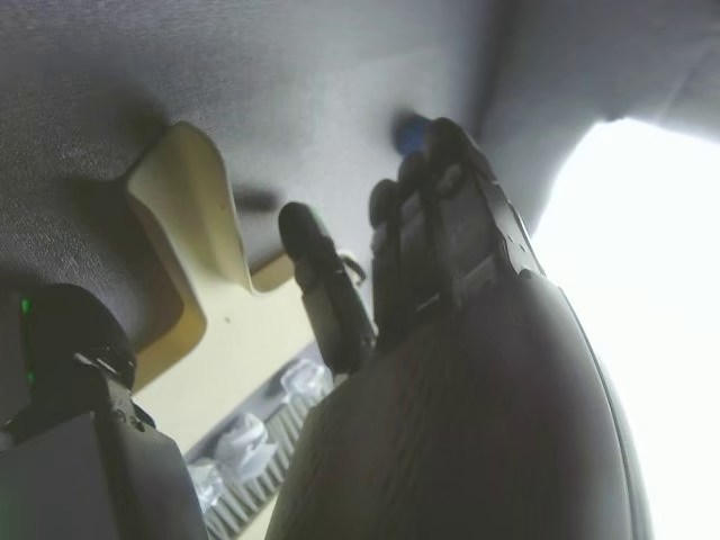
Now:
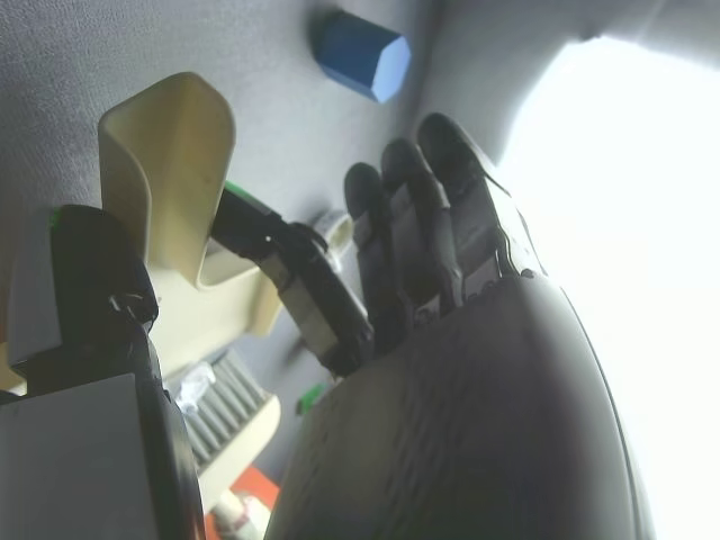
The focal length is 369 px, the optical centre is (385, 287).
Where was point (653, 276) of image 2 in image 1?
[684, 313]
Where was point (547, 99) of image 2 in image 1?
[580, 164]
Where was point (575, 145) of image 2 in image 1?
[607, 201]
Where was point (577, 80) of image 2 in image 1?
[606, 150]
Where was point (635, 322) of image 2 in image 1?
[671, 355]
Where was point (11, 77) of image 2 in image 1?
[231, 191]
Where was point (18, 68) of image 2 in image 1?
[235, 185]
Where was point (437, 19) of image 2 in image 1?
[485, 102]
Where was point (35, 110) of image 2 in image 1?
[238, 208]
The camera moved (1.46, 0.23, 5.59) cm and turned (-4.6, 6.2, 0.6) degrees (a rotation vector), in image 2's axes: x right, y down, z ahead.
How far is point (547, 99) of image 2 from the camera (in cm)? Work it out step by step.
In image 1: (580, 164)
Lens distortion: small
With the camera's turn undone = (580, 164) rotated by (4.6, -6.2, -0.6) degrees = (535, 135)
Parallax in y = 135 − 99 = 36 px
Pixels from centre = 135 − 287 = -152 px
Depth = (focal length × move down − pixels from centre × move ahead) / parallax = (369 × 0.23 − (-152) × 5.59) / 36 = (84.87 − (-849.68)) / 36 = 934.55 / 36 = 26.0 cm
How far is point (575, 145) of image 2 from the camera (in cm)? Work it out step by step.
In image 1: (607, 201)
Lens distortion: small
With the camera's turn undone = (607, 201) rotated by (4.6, -6.2, -0.6) degrees = (559, 173)
Parallax in y = 173 − 145 = 28 px
Pixels from centre = 173 − 287 = -114 px
Depth = (focal length × move down − pixels from centre × move ahead) / parallax = (369 × 0.23 − (-114) × 5.59) / 28 = (84.87 − (-637.26)) / 28 = 722.13 / 28 = 25.8 cm
